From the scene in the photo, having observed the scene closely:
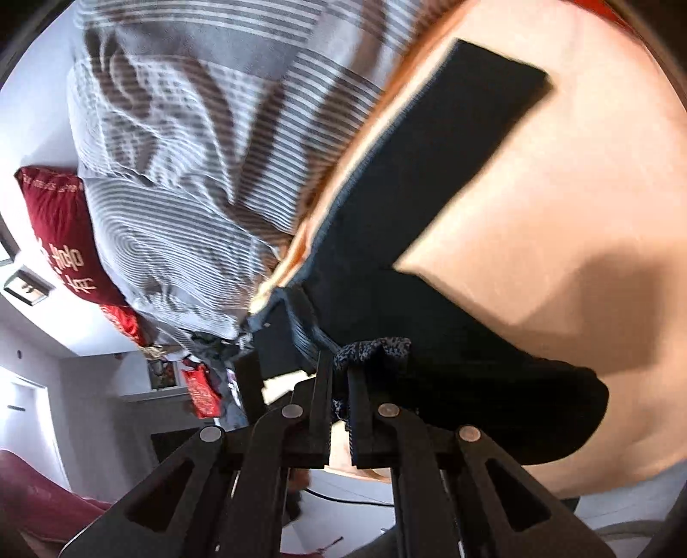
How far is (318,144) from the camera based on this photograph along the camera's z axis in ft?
1.078

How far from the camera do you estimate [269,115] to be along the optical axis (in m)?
0.281

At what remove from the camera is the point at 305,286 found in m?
0.507

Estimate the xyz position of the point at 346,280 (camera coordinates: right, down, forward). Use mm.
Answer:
(8, -24, 392)

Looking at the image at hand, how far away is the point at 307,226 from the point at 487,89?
38.7 centimetres

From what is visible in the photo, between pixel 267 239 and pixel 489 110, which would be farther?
pixel 267 239

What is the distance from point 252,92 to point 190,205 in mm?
299

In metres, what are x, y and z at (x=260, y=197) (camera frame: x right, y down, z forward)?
(-0.139, -0.171, 0.425)

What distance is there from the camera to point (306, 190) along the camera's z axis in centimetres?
40.6

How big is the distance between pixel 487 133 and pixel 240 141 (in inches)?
11.98

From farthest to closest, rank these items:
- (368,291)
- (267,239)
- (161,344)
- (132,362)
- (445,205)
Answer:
(132,362), (161,344), (267,239), (368,291), (445,205)

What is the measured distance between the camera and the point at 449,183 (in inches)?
9.25

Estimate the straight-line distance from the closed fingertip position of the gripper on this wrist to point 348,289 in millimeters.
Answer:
267

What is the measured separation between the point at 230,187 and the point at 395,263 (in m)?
0.287

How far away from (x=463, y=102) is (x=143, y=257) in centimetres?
75.1

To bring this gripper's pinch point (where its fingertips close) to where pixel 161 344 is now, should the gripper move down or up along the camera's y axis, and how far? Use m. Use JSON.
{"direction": "down", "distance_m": 0.223}

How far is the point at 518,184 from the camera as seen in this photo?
187 millimetres

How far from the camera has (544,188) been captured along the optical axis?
16.6cm

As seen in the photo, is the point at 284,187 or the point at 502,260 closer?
the point at 502,260

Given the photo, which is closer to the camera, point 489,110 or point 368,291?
point 489,110

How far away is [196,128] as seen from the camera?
27.9 centimetres

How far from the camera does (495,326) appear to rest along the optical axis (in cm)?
22.0

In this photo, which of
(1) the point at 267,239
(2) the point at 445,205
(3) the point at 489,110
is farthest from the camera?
(1) the point at 267,239

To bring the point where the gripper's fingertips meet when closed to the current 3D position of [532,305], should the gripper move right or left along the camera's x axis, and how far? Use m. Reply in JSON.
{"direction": "right", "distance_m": 0.163}

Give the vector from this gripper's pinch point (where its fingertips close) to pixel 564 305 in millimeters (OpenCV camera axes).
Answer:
(180, -29, 31)

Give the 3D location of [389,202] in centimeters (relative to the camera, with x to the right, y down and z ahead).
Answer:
(5.8, -11.2, 30.1)

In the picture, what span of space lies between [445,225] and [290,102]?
0.788 ft
